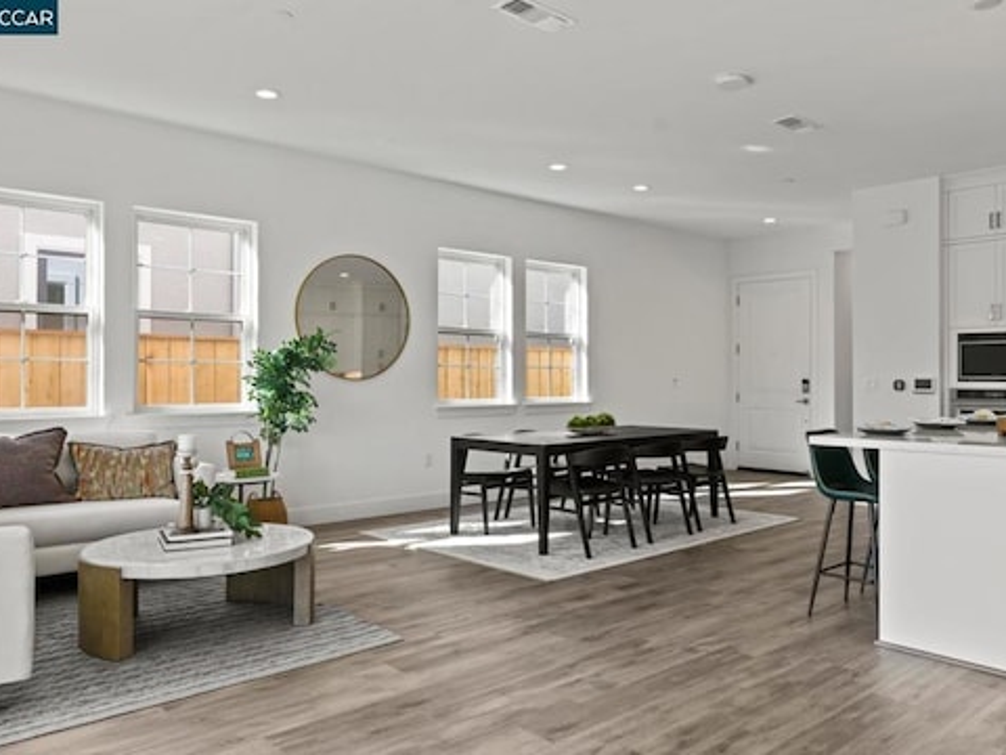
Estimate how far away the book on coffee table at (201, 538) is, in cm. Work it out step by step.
Edges: (158, 538), (235, 538)
True span ≈ 32.3 cm
Span in pixels = 235 − 158 = 77 px
Focal length ≈ 850 px
Distance = focal length × true span ÷ span in pixels = 850 × 32.3 ÷ 77 = 356.6 cm
